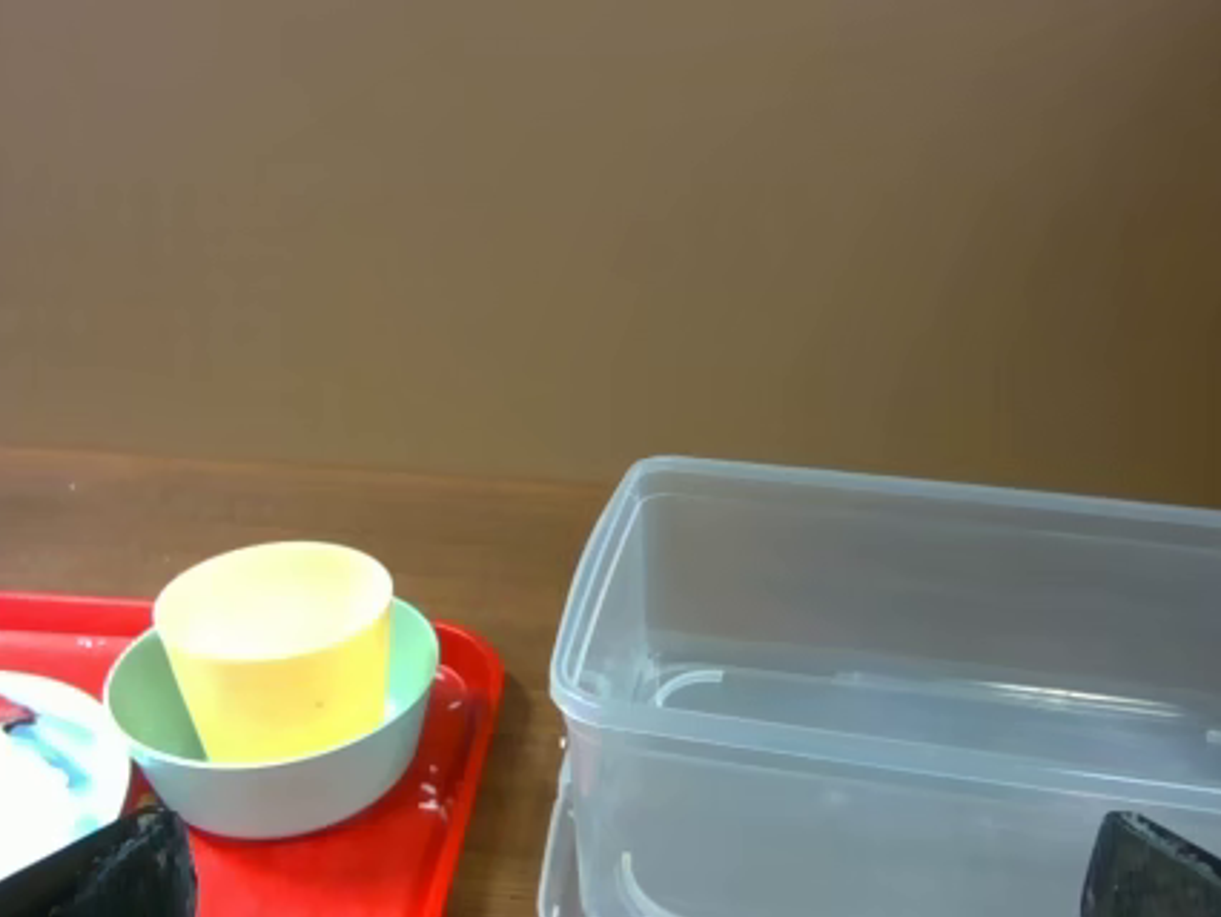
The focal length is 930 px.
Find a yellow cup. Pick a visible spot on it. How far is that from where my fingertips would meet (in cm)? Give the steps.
Where the fingertips would meet: at (637, 854), depth ≈ 9.5 cm
Yellow cup: at (276, 614), depth ≈ 32.0 cm
Ahead = object depth − fingertip depth = 32.0 − 9.5 = 22.5 cm
Right of the fingertips ≈ -12.5 cm
Down from the fingertips ≈ 0.0 cm
Total distance = √(ahead² + right² + down²) = √(22.5² + (-12.5)² + 0.0²) = 25.7 cm
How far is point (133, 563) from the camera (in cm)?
50.7
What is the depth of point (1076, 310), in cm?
54.7
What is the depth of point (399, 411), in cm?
61.3
